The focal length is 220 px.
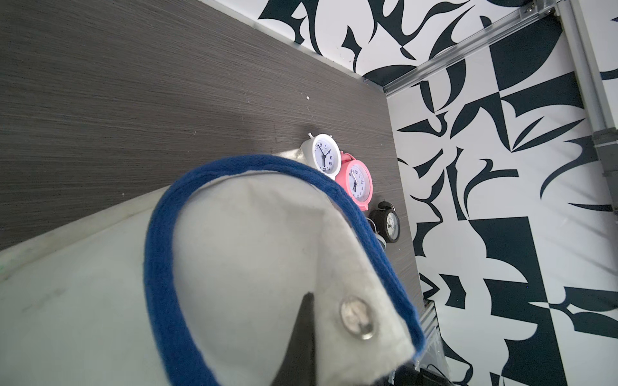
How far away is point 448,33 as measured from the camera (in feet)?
1.953

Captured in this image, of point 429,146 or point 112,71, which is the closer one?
point 112,71

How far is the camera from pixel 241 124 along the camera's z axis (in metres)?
0.371

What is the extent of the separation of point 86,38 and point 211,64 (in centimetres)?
14.3

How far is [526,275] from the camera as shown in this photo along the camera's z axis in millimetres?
578

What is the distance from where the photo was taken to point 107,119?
0.252 m

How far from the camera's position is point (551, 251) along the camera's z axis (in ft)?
1.774

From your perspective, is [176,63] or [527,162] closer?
[176,63]

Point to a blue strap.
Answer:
(160, 234)

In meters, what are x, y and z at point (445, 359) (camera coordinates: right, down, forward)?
(0.446, 0.557, 0.735)

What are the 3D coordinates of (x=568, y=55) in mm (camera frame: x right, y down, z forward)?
(595, -286, 503)

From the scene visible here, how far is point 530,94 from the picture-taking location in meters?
0.554

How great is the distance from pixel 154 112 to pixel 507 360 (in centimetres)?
99.8

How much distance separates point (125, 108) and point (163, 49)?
0.103 metres

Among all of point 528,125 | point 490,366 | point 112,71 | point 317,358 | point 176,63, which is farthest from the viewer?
point 490,366

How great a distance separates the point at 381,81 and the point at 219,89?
0.615 metres

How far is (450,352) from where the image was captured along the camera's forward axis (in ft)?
2.374

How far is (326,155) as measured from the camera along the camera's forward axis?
45.4 cm
